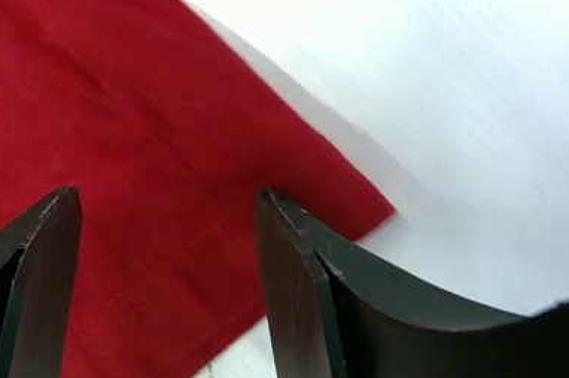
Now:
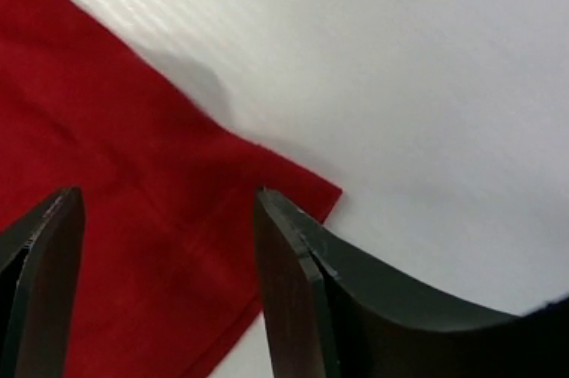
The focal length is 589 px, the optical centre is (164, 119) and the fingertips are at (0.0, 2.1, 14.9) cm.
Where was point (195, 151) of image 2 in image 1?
[244, 117]
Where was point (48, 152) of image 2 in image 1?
[68, 99]
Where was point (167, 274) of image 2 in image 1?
[194, 240]
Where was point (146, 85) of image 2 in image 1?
[189, 35]
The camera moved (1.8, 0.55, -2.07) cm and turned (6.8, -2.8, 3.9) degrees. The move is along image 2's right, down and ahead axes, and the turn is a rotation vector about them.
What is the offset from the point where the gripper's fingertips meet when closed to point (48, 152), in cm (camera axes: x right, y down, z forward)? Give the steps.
Match in image 1: (68, 99)
Lens distortion: small
Corrected for the turn = (68, 99) rotated by (-6.8, 2.8, -3.9) degrees = (98, 174)
Shift in x = 98 - 48 = 50 px
Pixels from centre = 98 - 164 = -66 px
Depth = (focal length * move right - pixels from centre * move ahead) / shift = (589 * 1.8 - (-66) * (-2.07)) / 50 = (1060.2 - 136.62) / 50 = 923.58 / 50 = 18.5 cm
Right of the camera = (x - centre x) * depth / focal length = (48 - 164) * 18.5 / 589 = -3.6 cm
Down from the camera = (y - centre y) * depth / focal length = (152 - 119) * 18.5 / 589 = 1.0 cm
From the fingertips = (right, down, depth) - fingertips = (-3.6, 1.0, 18.5) - (0.0, 2.1, 14.9) = (-3.6, -1.1, 3.6) cm
Between the fingers? no
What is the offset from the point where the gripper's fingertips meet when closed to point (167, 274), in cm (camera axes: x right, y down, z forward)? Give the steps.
Match in image 1: (194, 240)
Lens distortion: small
Corrected for the turn = (194, 240) rotated by (-6.8, 2.8, -3.9) degrees = (235, 312)
Shift in x = 235 - 167 = 68 px
Pixels from centre = 235 - 164 = 71 px
Depth = (focal length * move right - pixels from centre * move ahead) / shift = (589 * 1.8 - 71 * (-2.07)) / 68 = (1060.2 - (-146.97)) / 68 = 1207.17 / 68 = 17.8 cm
Right of the camera = (x - centre x) * depth / focal length = (167 - 164) * 17.8 / 589 = 0.1 cm
Down from the camera = (y - centre y) * depth / focal length = (274 - 119) * 17.8 / 589 = 4.7 cm
From the fingertips = (right, down, depth) - fingertips = (0.1, 4.7, 17.8) - (0.0, 2.1, 14.9) = (0.1, 2.6, 2.9) cm
Between the fingers? no
